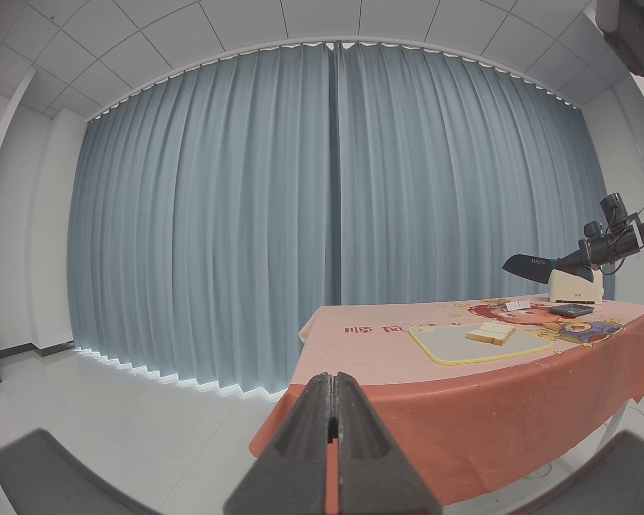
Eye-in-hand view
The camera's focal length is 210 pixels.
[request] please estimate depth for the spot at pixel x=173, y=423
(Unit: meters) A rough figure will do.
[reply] 0.9 metres
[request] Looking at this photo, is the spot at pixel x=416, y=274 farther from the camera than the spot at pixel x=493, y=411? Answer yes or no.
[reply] Yes
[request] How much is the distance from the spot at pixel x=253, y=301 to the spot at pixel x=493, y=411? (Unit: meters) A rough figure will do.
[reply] 1.4 metres
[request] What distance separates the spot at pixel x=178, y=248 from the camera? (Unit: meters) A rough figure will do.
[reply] 1.4 metres
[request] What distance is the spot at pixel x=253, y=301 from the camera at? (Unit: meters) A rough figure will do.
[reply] 1.4 metres
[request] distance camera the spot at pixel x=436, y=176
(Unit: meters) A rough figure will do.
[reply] 1.3 metres
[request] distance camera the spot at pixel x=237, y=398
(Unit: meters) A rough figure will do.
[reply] 1.2 metres
